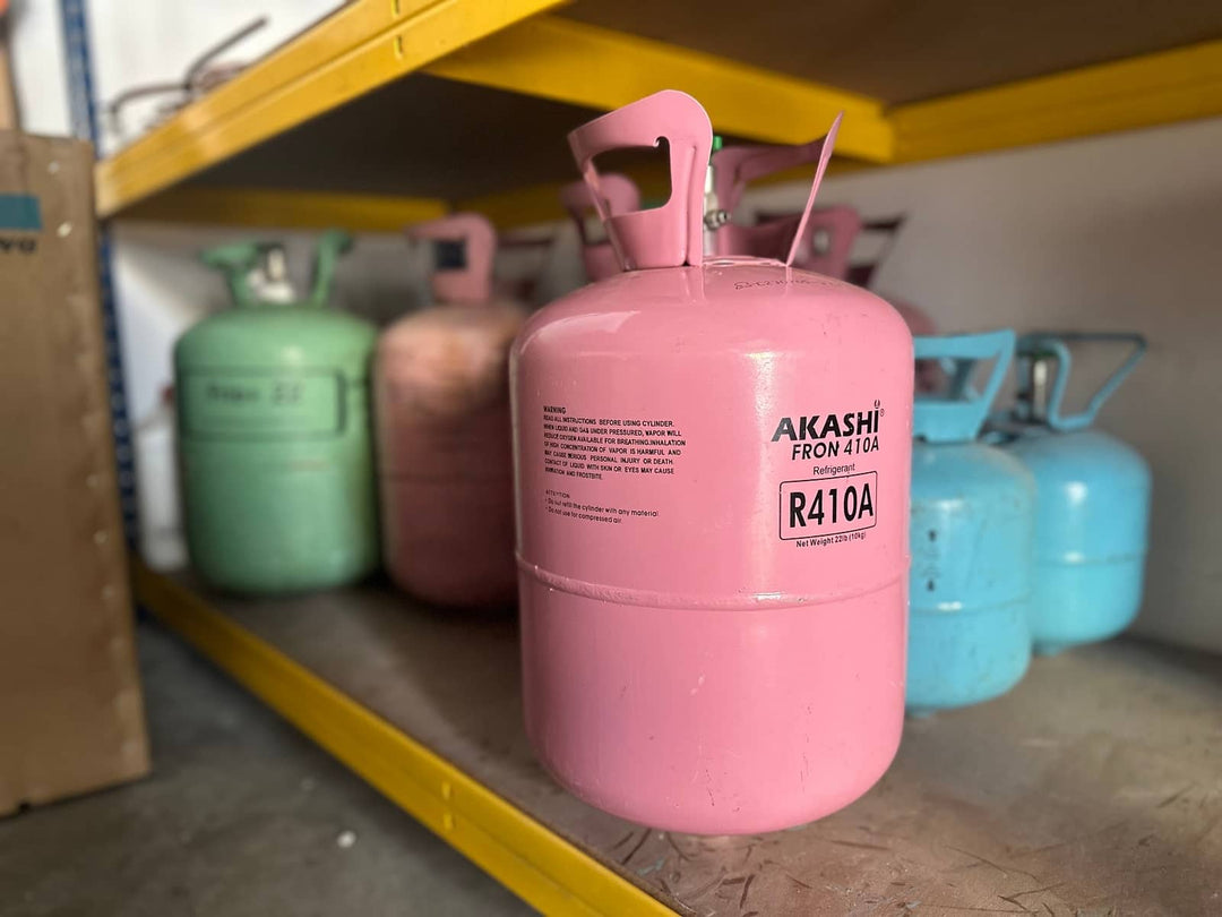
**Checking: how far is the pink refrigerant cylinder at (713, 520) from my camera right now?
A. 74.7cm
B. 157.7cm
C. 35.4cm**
A. 74.7cm

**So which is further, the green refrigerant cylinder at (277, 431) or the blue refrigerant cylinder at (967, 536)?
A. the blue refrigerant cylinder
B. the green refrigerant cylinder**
B. the green refrigerant cylinder

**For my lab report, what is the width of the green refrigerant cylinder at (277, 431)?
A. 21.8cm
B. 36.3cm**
A. 21.8cm

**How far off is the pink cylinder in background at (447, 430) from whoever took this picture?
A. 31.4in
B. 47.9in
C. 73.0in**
B. 47.9in

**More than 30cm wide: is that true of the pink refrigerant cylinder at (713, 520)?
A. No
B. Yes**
A. No

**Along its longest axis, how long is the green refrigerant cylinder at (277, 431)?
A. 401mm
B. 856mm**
A. 401mm

